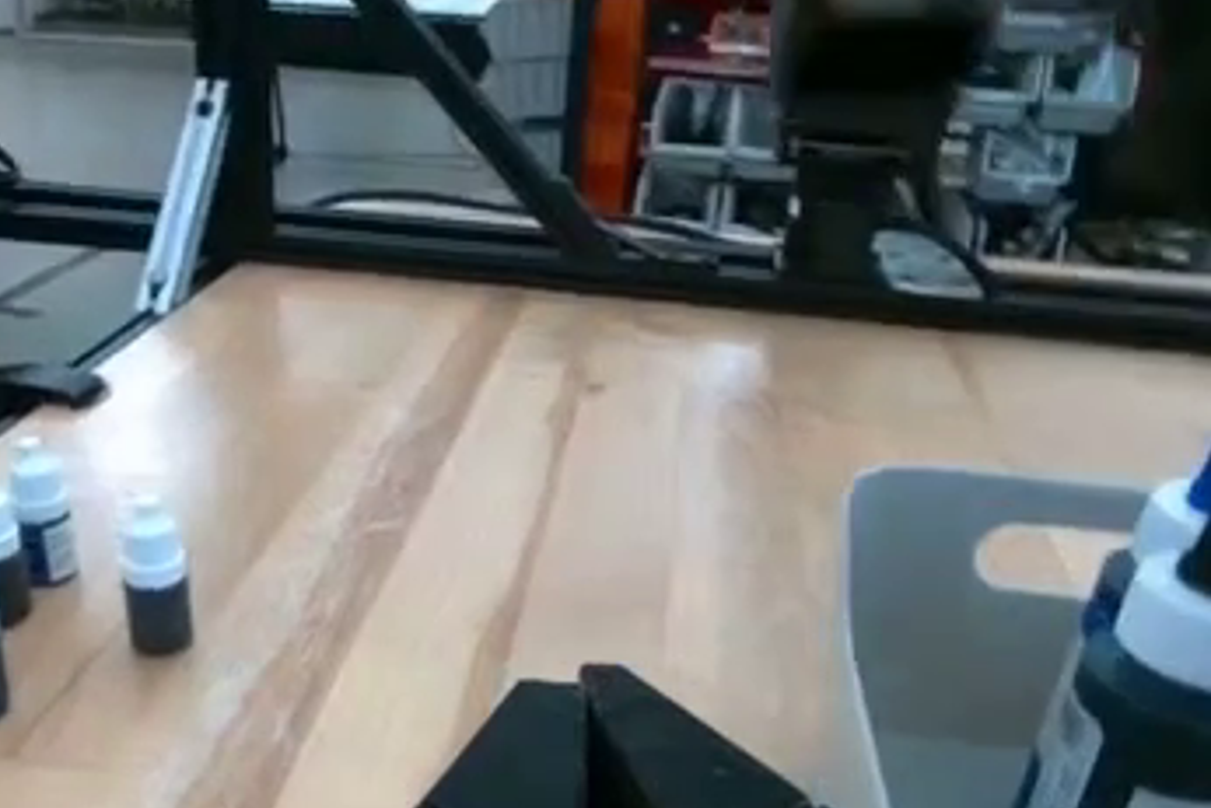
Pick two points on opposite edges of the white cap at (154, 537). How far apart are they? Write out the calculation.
Physical span ≈ 2.6 cm
Endpoints: (154, 498), (154, 589)
Span in the image = 589 - 498 = 91 px
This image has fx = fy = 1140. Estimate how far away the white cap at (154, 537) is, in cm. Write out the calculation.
Depth = focal length × physical span / span in the image = 1140 × 2.6 / 91 = 32.6 cm
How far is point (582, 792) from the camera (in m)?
0.081
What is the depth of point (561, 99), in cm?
252.8
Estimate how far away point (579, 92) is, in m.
2.491
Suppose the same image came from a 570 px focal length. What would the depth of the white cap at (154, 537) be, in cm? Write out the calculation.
Depth = focal length × physical span / span in the image = 570 × 2.6 / 91 = 16.3 cm
